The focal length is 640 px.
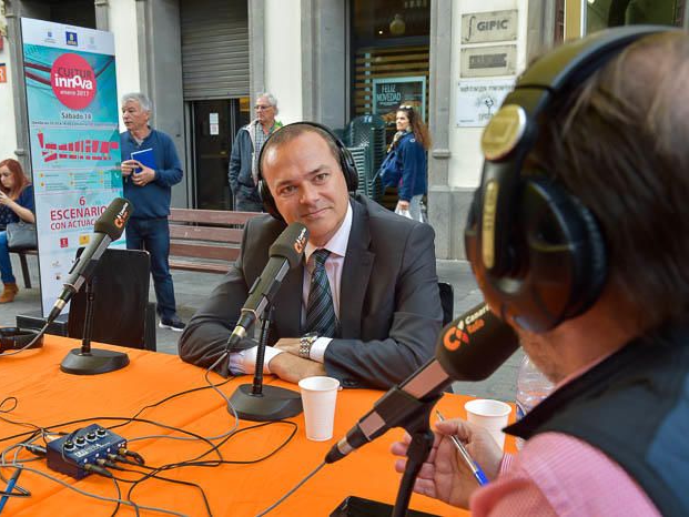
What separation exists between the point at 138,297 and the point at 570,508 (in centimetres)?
281

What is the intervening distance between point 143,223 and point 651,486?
513 cm

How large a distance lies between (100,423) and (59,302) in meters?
0.40

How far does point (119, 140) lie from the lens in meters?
5.33

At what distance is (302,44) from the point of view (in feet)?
27.8

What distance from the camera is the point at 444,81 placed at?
7603 millimetres

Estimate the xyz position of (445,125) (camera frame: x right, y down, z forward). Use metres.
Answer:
(1.21, -1.59, 7.72)

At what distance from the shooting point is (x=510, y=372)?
415 cm

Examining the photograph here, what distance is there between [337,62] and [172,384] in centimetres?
750

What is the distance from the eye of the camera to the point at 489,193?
2.05 feet

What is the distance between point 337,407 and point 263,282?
445 mm

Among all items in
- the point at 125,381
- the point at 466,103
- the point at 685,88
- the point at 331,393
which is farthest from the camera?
the point at 466,103

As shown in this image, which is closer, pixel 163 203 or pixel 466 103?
pixel 163 203

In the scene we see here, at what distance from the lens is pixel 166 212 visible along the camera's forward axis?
5.37m

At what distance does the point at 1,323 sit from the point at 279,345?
4.20 m

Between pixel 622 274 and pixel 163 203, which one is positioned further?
pixel 163 203

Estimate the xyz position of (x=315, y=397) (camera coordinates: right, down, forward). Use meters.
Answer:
(-0.07, 0.34, 1.55)

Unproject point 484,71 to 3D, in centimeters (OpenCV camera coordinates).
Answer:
(159, -213, 736)

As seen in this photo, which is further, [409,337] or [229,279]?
[229,279]

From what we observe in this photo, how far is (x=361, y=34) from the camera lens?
8.99 m

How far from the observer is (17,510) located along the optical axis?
1.26 meters

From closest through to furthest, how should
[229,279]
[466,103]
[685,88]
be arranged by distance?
1. [685,88]
2. [229,279]
3. [466,103]

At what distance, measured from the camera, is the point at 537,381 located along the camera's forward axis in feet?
5.47
